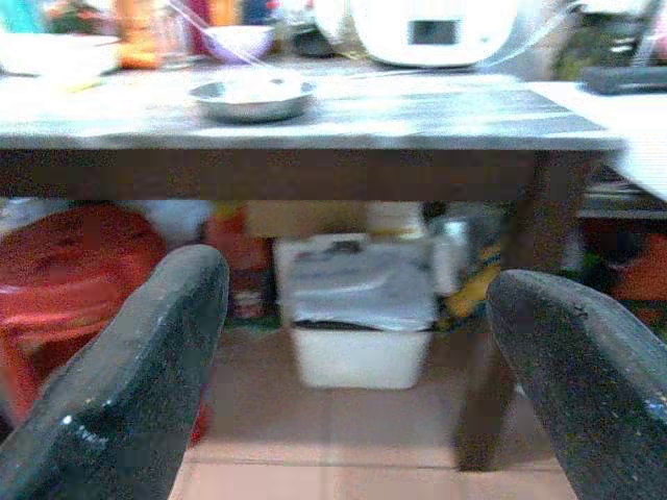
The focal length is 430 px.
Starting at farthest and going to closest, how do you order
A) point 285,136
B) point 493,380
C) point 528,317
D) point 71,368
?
point 493,380, point 285,136, point 528,317, point 71,368

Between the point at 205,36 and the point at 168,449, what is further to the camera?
the point at 205,36

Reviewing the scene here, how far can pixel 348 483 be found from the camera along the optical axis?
841mm

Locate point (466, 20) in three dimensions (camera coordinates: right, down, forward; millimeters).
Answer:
(236, -419, 766)

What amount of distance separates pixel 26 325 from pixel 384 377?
0.71 meters

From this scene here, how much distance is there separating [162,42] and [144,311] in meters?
0.86

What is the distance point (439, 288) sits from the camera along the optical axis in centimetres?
101.5

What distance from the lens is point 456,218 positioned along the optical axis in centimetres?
113.1

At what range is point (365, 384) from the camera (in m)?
1.02

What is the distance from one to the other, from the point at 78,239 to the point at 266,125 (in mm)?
523

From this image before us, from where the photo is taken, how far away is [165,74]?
771 mm

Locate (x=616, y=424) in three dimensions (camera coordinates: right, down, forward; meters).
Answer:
(0.042, 0.026, 0.063)

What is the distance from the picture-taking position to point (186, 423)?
0.08 metres

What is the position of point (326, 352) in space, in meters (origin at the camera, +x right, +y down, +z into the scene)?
(-0.023, 0.233, 0.964)

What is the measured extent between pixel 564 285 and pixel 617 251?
1.00 meters

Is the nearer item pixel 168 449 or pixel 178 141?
pixel 168 449

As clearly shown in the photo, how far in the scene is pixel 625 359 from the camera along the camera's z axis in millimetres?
63

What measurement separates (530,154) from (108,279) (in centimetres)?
67.7

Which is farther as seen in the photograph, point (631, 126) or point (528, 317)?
point (631, 126)

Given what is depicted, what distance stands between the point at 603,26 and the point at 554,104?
1.281 feet

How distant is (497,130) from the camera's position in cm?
47.2

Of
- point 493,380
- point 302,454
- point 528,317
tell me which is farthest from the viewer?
point 302,454

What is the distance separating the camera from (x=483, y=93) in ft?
2.12
